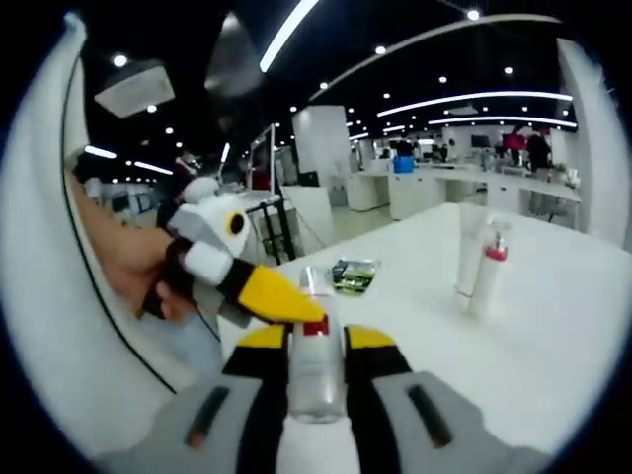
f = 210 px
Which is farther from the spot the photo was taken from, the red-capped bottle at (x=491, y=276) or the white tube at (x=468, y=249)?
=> the white tube
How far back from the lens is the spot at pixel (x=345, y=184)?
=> 413.4 centimeters
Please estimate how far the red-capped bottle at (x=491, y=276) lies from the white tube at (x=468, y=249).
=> 6.0 centimeters
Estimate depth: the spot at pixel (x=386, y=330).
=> 30.0 centimeters
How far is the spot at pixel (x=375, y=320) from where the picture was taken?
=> 32.8 centimeters
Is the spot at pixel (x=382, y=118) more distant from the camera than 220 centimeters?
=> yep
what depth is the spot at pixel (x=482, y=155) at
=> 384.8 centimeters
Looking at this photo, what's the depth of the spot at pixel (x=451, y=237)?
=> 57.2 centimeters
